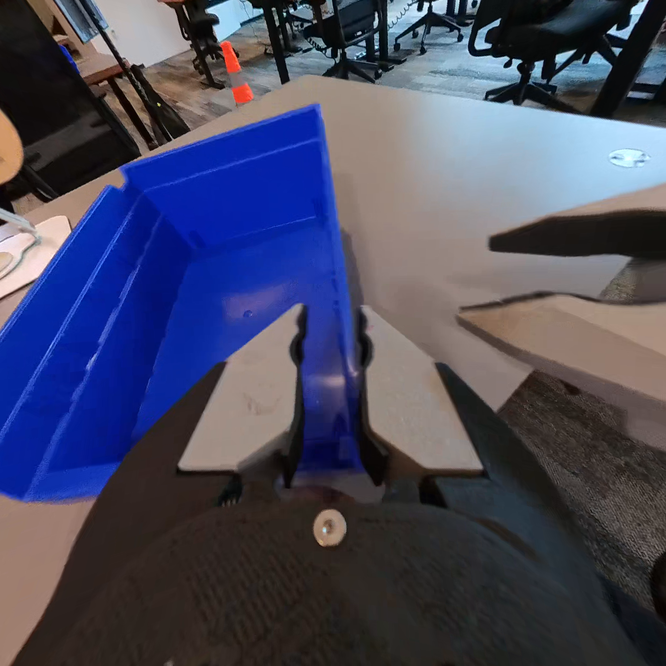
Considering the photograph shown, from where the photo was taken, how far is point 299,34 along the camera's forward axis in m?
4.066

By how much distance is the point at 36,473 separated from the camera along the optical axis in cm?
16.5

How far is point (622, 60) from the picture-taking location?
1005 mm

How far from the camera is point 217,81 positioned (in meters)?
3.582

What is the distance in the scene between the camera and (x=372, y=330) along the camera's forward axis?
0.111m

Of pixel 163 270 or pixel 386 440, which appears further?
pixel 163 270

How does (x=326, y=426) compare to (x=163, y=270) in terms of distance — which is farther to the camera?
(x=163, y=270)

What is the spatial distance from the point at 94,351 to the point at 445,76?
3.293 metres

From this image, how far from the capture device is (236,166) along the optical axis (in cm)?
28.2

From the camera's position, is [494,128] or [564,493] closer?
[494,128]

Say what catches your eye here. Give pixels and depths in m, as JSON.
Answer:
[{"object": "blue bin", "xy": [230, 202], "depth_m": 0.310}, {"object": "orange cone", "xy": [236, 72], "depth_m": 1.459}]

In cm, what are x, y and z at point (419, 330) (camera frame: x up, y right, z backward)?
(0.2, 7.3, -23.6)

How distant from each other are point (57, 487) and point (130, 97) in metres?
5.703

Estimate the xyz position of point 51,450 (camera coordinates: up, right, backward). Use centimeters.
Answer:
(-7.3, -17.4, -17.3)

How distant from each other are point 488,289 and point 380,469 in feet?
0.742

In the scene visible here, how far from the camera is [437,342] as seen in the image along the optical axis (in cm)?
22.7

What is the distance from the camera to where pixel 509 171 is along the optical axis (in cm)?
33.3
